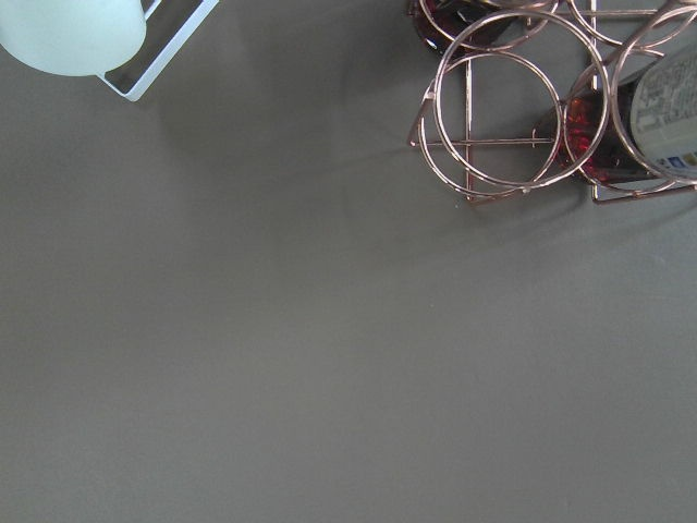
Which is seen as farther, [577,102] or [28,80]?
[28,80]

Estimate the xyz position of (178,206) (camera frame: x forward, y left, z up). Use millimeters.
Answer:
(365, 123, 42)

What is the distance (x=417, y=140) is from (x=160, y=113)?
18.5 centimetres

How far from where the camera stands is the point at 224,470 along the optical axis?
372mm

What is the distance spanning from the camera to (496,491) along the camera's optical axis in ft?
1.217

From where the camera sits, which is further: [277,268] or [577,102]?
[277,268]

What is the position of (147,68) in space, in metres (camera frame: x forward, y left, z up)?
(0.353, 0.140, 0.137)

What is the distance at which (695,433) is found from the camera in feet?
1.209

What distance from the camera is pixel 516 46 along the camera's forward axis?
36.0 cm

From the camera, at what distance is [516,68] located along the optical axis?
360 mm

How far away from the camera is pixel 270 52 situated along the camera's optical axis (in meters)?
0.361

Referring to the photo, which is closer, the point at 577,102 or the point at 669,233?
the point at 577,102

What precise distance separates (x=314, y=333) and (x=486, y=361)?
12.6 cm

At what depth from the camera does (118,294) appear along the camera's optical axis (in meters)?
0.368

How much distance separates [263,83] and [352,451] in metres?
0.274

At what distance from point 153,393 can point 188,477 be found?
0.221 feet

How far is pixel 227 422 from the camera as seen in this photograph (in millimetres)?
371

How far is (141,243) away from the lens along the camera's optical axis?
0.366 metres

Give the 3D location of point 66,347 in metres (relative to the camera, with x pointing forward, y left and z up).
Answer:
(0.369, 0.206, -0.060)

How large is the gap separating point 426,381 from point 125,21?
0.957ft

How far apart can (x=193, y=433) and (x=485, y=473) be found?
0.707 feet
